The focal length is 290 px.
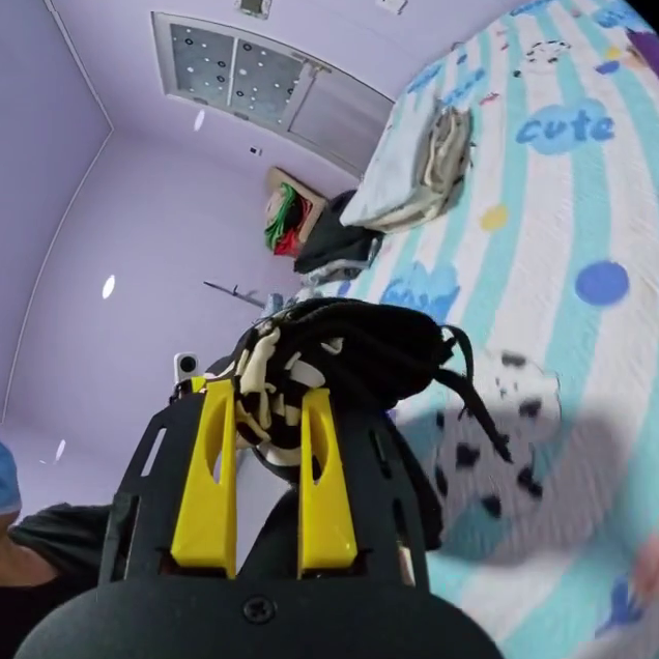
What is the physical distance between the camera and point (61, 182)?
1728 mm

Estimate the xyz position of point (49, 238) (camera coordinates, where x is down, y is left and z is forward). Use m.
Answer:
(-0.995, 2.458, 1.832)

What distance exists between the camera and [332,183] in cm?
231.2

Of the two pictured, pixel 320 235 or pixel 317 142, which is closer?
pixel 320 235

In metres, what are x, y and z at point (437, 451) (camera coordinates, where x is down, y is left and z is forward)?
(0.148, -0.145, 0.349)

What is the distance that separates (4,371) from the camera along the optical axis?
5.216 ft

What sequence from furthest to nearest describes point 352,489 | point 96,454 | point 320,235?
1. point 96,454
2. point 320,235
3. point 352,489

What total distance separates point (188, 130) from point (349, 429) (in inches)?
113.51

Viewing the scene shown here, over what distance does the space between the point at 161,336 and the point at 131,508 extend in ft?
8.977

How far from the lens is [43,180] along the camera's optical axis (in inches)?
59.03

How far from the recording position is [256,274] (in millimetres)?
2676

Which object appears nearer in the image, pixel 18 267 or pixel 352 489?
pixel 352 489

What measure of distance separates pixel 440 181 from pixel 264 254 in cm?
232.3

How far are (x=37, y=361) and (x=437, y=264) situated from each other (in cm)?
325.8

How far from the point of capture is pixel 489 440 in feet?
0.974

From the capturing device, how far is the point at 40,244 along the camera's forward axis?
1.742 metres

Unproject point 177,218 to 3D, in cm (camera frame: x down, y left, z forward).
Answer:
(-107.6, 131.9, 237.7)

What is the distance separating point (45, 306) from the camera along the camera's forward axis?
1900mm

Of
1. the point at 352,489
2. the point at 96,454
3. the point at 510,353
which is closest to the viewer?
the point at 352,489

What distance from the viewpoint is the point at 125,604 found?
0.028 metres

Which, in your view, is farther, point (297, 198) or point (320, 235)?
point (297, 198)

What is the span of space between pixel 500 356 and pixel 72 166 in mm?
3211

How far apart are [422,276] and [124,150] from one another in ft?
10.058
